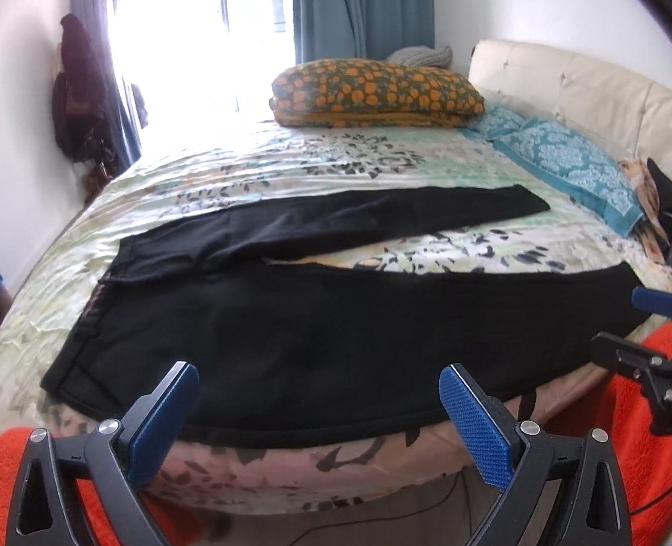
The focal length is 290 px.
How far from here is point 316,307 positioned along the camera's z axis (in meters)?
0.31

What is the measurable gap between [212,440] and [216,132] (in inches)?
52.32

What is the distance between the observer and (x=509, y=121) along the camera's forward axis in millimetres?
1014

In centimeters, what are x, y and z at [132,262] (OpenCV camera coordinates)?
(-33.1, -2.0, 38.9)

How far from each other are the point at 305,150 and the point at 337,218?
47.6 cm

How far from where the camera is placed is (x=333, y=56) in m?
1.89

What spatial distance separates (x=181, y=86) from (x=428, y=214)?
10.835 ft

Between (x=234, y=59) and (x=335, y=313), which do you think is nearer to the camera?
(x=335, y=313)

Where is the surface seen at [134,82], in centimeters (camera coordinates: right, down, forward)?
(-212.3, -210.8, 206.9)

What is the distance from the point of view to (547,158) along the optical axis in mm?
765

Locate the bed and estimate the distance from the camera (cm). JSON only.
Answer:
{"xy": [273, 168], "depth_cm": 71.0}

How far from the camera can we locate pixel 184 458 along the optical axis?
189 millimetres

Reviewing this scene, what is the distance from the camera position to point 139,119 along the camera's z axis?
227.8 cm

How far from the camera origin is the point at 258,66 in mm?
2231

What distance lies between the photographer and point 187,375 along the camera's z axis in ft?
0.31

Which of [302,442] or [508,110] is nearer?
[302,442]

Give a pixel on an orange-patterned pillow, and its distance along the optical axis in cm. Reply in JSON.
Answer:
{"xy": [378, 93], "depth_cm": 101.0}

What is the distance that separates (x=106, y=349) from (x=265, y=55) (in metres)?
2.91

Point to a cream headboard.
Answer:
(579, 79)

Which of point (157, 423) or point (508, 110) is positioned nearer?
point (157, 423)

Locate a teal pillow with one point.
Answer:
[565,163]
